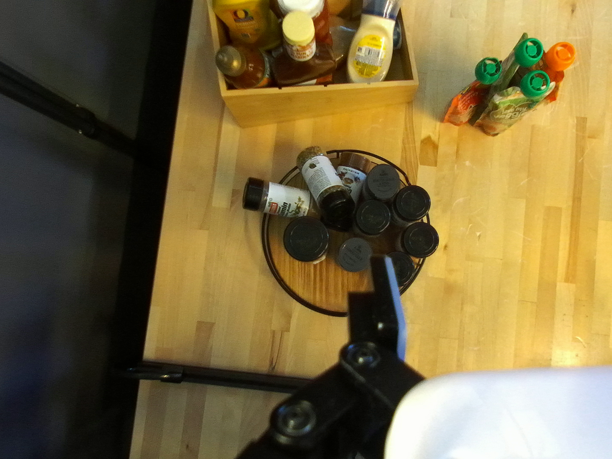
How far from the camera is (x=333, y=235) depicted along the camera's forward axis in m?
0.631

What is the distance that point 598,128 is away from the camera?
2.200 ft

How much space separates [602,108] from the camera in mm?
673

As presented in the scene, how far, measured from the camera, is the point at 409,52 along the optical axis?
0.634 meters

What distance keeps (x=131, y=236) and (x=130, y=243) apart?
0.044 feet

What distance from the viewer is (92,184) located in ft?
2.549

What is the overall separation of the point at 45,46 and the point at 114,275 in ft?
1.309

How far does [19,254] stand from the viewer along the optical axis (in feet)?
2.065

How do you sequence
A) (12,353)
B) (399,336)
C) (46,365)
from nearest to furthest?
(399,336)
(12,353)
(46,365)

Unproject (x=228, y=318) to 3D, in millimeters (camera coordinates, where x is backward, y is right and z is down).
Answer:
(-680, -116, 134)

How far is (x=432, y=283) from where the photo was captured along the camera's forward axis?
66.4 cm

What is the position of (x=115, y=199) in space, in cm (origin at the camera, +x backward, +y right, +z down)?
(-84.7, -35.0, -5.5)

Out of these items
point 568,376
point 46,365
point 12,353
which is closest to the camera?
point 568,376

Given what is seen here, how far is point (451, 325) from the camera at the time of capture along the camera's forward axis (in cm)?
65.6

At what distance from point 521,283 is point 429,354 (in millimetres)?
176

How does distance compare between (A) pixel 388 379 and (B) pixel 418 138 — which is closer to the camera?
(A) pixel 388 379

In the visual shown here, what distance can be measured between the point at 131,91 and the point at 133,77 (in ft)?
0.090

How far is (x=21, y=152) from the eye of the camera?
62.3cm

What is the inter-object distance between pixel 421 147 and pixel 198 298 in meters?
0.413

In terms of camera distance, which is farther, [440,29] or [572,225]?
[440,29]

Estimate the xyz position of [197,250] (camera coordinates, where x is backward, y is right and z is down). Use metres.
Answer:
(-0.693, -0.165, 0.032)

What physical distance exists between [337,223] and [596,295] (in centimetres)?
41.4

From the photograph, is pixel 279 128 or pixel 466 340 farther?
pixel 279 128
